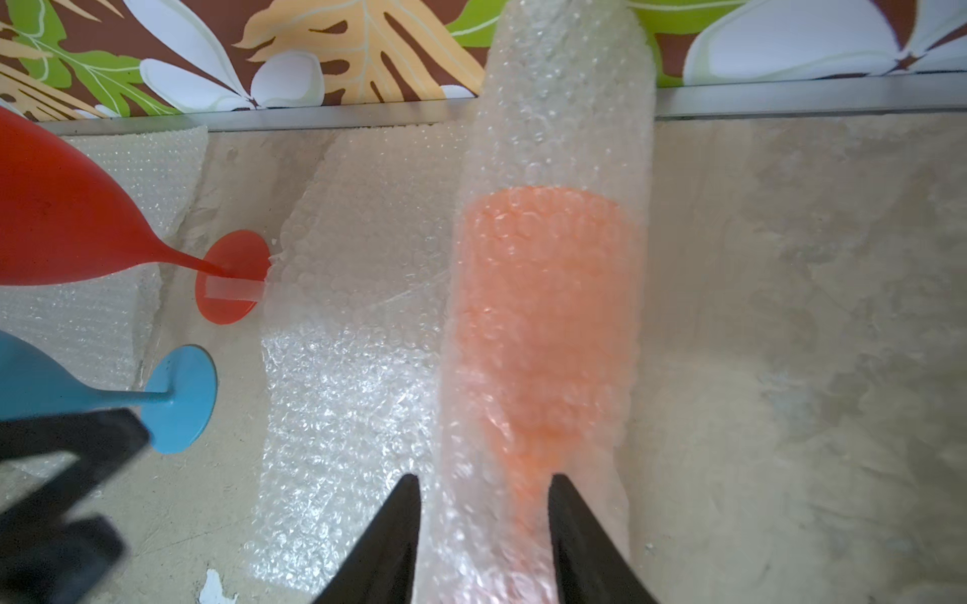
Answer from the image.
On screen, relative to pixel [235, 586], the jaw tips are higher.
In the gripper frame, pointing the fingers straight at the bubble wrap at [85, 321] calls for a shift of 36.4 cm to the left and 6.6 cm down.
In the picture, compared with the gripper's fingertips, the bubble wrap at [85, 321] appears higher.
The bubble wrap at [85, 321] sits 42.2 cm from the gripper's fingertips.
